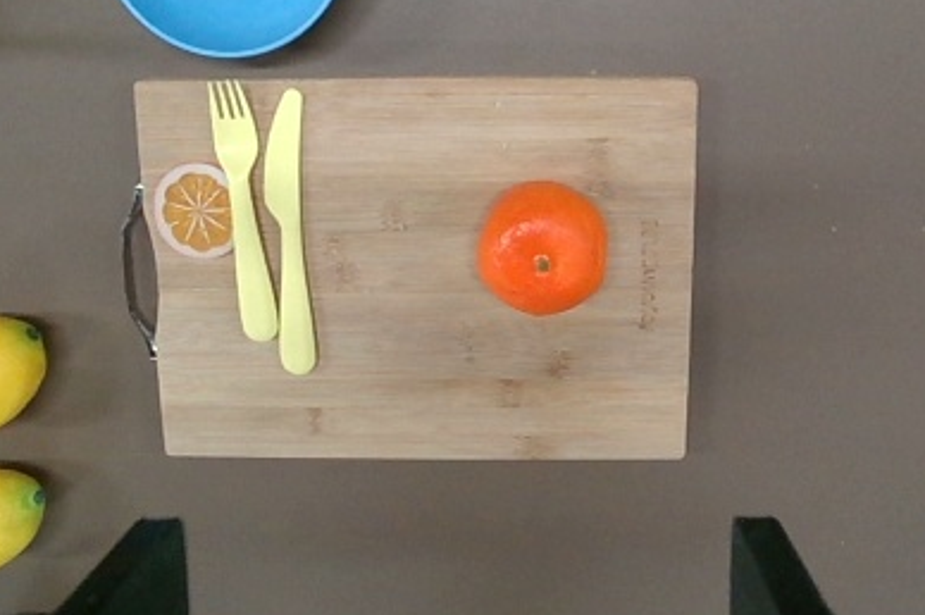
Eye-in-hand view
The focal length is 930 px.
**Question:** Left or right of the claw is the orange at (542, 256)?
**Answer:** Right

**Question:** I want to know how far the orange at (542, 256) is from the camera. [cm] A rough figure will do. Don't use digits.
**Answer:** Fifty centimetres

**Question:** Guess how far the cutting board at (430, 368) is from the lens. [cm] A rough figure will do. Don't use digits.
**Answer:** Fifty-seven centimetres

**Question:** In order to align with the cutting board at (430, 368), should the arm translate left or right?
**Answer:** Left

